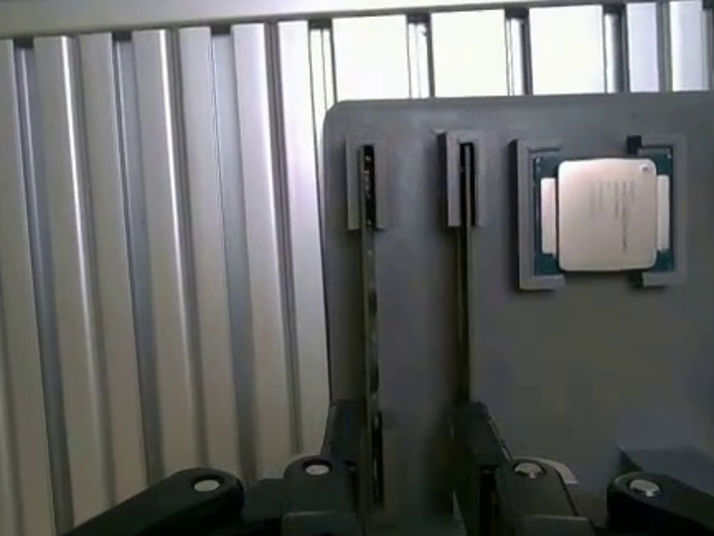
How far into the scene is the spot at pixel (455, 385), counting from the camera? No need to be exact. Tell me briefly.
The distance between the lens and the spot at pixel (455, 385) is 26cm.
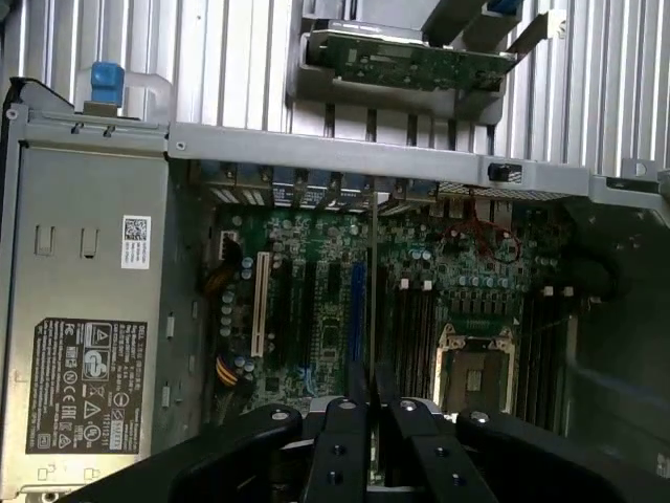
How far into the scene is the spot at pixel (252, 74), counting from the camera? No need to be exact. Tell me briefly.
The distance between the lens and the spot at pixel (252, 74) is 37cm.
